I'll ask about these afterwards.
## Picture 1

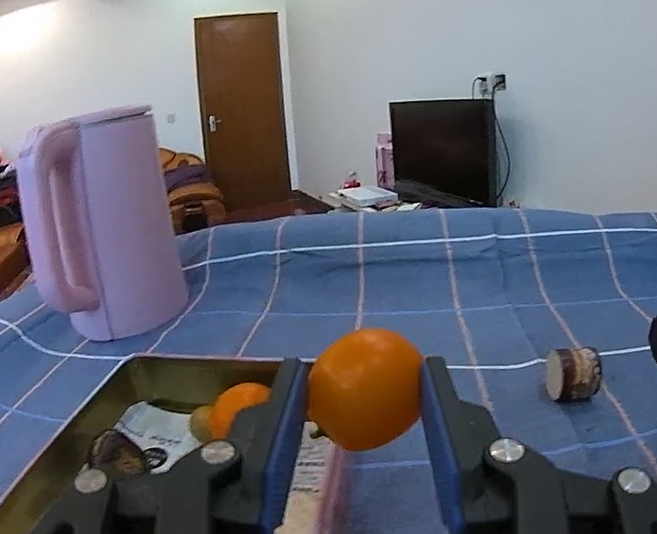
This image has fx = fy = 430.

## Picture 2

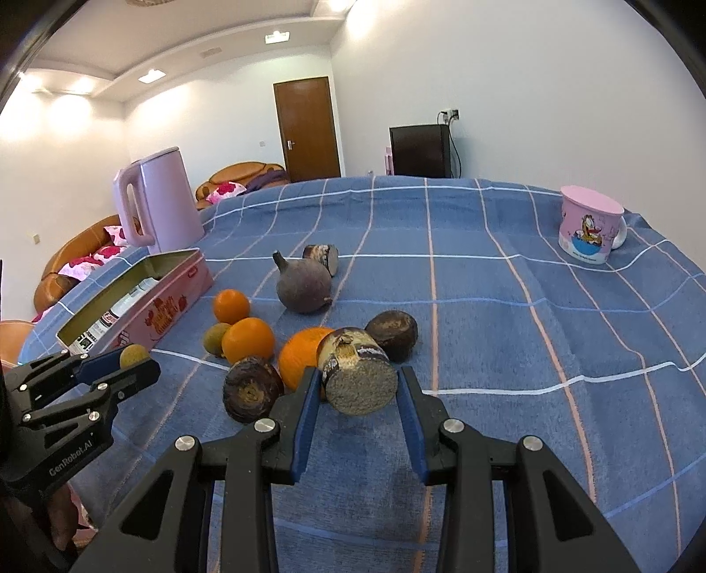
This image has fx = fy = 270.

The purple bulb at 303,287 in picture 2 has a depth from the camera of 21.1 cm.
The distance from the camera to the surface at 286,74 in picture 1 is 412.1 cm.
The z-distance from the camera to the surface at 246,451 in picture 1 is 8.0 cm.
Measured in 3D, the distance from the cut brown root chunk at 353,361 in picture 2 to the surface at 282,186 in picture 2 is 47.9 cm.
